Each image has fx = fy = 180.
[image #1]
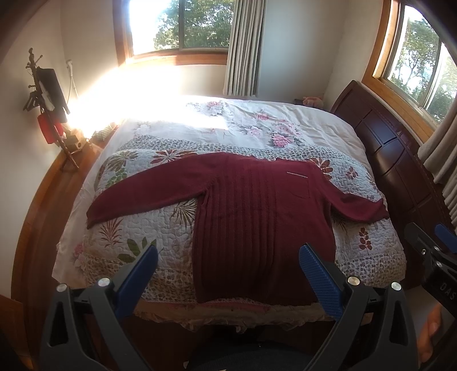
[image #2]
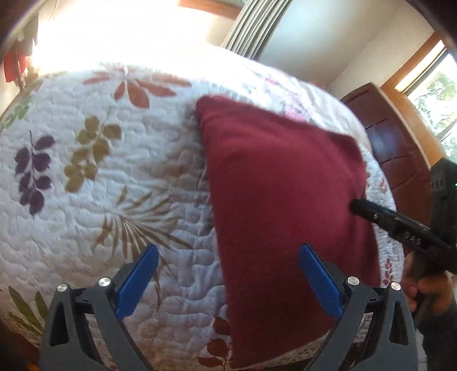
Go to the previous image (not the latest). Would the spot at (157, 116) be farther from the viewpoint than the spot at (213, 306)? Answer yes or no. yes
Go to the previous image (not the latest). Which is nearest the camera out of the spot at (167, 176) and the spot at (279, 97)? spot at (167, 176)
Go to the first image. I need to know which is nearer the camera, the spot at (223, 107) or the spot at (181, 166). spot at (181, 166)
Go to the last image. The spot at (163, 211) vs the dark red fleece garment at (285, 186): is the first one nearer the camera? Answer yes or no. no
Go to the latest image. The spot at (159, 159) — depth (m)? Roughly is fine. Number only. 0.2
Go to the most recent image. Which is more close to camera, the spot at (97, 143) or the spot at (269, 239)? spot at (269, 239)
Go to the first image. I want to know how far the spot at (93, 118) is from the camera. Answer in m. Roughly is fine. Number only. 1.9
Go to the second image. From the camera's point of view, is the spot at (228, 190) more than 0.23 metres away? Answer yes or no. no
